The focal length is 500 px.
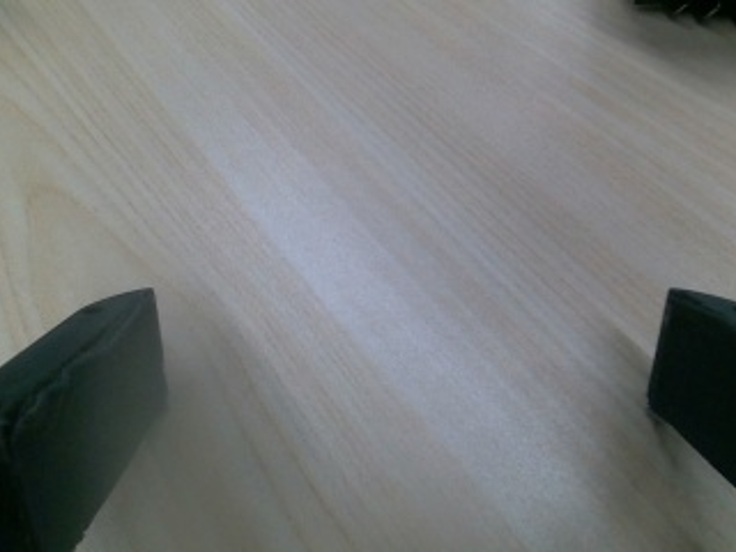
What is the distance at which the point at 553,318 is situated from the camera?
104 mm

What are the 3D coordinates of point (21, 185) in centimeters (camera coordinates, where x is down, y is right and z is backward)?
(-2.2, -8.4, -11.9)

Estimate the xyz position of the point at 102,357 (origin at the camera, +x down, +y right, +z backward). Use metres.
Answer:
(0.011, -0.036, -0.066)

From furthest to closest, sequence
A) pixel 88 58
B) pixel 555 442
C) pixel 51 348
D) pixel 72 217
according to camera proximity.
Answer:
pixel 88 58
pixel 72 217
pixel 555 442
pixel 51 348

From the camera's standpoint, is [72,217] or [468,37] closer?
[72,217]

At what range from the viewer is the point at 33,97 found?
13.2 centimetres

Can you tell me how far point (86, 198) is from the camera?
0.117 m

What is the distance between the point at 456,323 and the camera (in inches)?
4.08

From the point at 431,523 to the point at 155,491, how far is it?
4.9 centimetres

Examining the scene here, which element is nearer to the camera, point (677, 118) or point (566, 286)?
point (566, 286)

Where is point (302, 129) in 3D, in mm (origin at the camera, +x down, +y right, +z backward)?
(-37, -17, -127)

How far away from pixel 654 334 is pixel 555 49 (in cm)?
8.5

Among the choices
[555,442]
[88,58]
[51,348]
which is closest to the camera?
[51,348]

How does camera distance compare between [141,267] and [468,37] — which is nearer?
[141,267]

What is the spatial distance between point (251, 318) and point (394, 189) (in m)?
0.045

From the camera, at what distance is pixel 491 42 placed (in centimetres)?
14.2

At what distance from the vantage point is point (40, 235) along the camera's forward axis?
0.113 m

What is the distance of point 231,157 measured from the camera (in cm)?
12.3

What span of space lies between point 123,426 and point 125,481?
0.025m

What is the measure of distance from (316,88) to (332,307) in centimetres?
6.4

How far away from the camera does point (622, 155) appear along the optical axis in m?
0.124

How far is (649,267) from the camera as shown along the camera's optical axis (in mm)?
110

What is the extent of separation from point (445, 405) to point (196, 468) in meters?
0.048
